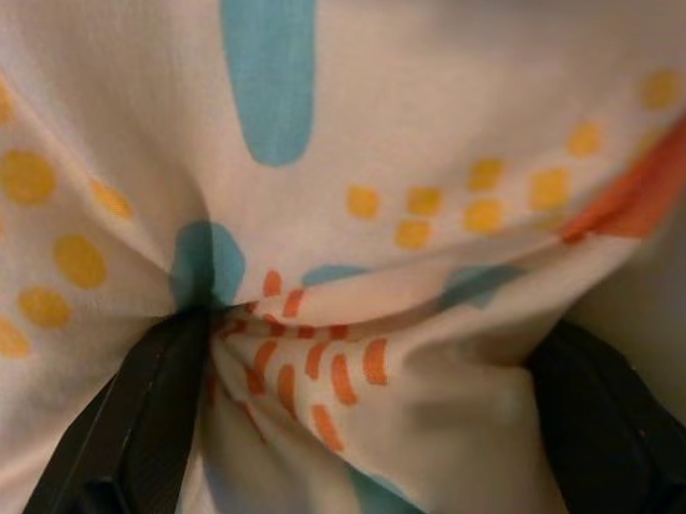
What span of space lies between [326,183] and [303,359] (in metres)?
0.037

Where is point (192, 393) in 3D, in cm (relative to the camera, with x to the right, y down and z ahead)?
(-2.8, 2.6, 9.3)

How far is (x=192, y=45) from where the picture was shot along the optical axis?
64 millimetres

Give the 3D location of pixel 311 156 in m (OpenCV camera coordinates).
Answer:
(-0.005, -0.015, 0.073)

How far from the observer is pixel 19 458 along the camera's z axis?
0.086 m

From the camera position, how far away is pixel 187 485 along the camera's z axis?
0.320ft

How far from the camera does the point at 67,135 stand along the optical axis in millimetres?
66

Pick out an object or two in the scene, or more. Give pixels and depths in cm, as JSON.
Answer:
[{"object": "pillowcase", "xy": [335, 346], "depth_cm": 9.4}]

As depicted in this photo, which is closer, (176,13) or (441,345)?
(176,13)

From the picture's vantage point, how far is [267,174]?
0.075 meters

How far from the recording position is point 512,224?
7.5cm

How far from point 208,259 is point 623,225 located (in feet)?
0.211

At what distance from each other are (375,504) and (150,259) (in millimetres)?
56

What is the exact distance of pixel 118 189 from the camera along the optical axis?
0.231ft

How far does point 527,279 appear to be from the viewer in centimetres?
8.1

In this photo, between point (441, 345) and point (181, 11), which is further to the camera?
point (441, 345)

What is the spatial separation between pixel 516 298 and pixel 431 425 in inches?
1.00
